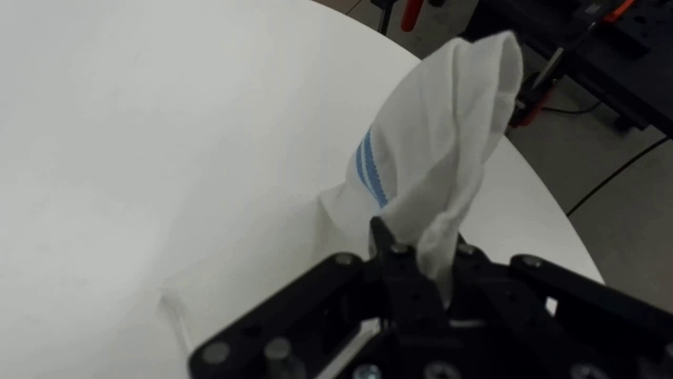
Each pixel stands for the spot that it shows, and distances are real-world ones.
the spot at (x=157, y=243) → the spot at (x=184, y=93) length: 15.2 centimetres
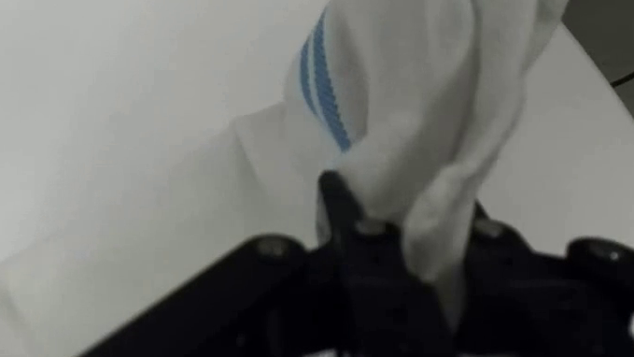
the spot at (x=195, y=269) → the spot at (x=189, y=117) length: 7.9 centimetres
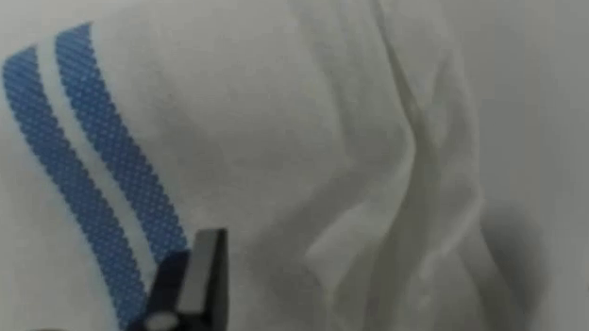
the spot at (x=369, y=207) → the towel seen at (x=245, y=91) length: 4.2 centimetres
